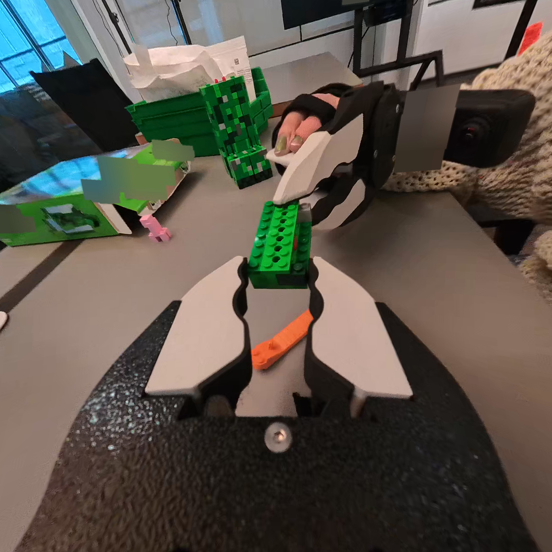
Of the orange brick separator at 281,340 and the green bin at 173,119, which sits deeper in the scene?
the green bin
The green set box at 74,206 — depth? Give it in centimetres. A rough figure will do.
35 cm
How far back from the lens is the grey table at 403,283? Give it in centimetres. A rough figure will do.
21 cm
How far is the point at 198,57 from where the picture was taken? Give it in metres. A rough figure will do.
0.42 m
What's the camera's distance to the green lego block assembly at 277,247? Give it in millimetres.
133 mm
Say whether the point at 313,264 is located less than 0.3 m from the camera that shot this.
yes
